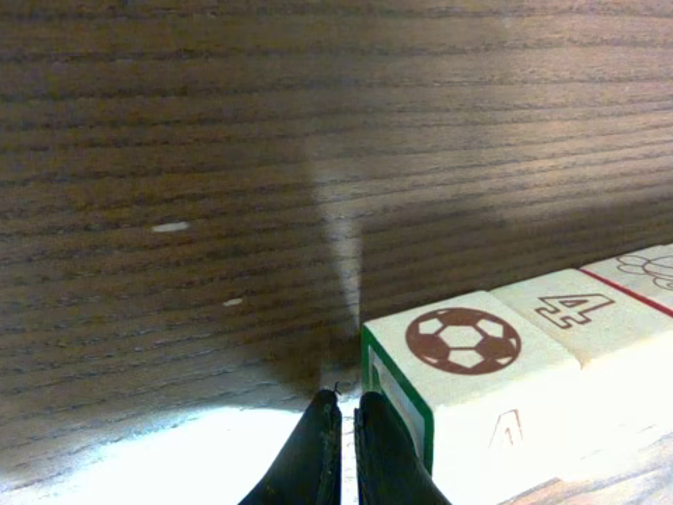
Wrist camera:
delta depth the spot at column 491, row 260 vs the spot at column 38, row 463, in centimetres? Around 2 centimetres, I think.
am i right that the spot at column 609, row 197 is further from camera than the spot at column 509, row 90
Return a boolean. true
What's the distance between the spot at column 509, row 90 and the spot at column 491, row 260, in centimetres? Best guess: 4 centimetres.
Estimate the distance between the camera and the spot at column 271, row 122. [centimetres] 8 centimetres from the camera.
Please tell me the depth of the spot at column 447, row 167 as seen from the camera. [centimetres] Roughly 9 centimetres from the viewpoint.
